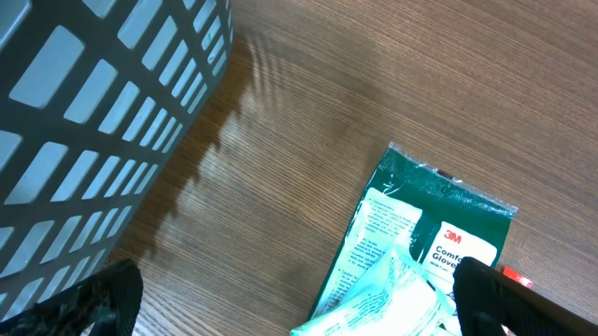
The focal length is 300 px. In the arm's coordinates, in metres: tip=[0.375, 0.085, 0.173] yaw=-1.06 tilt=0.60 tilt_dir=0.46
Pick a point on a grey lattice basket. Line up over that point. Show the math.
Grey lattice basket: at (113, 63)
Where the gripper would land: (291, 233)
Offset right in the picture ≈ -0.074 m
Offset up in the picture ≈ 0.077 m
Picture right, in the arm's axes = (cos(yaw), sin(yaw)) = (cos(-1.06), sin(-1.06)) = (0.489, -0.872)
Picture up, in the arm's axes = (-sin(yaw), cos(yaw)) = (0.872, 0.489)
Move = offset right × picture right + offset up × picture up = -0.074 × (0.489, -0.872) + 0.077 × (0.872, 0.489) = (0.031, 0.102) m
New position = tip + move = (0.375, 0.085) + (0.031, 0.102) = (0.406, 0.187) m
Distance to move = √(0.031² + 0.102²) = 0.107 m
Lined up before the move (within 0.02 m)? 0.107 ≥ 0.02, so no
